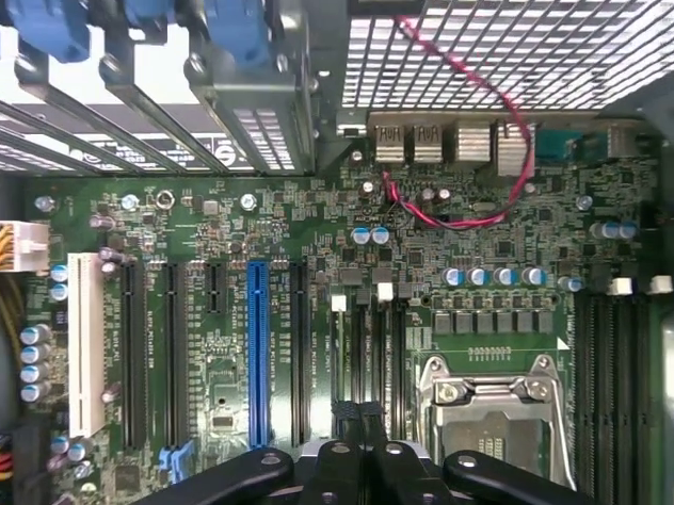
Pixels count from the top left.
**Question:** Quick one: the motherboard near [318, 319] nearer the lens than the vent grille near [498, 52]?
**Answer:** no

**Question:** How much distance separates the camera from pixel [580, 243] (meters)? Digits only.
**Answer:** 0.218

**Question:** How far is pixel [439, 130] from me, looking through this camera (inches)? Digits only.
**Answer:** 7.8

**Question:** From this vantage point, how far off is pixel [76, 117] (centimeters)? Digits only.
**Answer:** 12.7

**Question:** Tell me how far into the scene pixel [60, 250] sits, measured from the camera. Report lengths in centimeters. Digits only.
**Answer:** 20.9

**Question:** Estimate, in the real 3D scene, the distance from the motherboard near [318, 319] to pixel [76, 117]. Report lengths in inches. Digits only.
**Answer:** 5.3

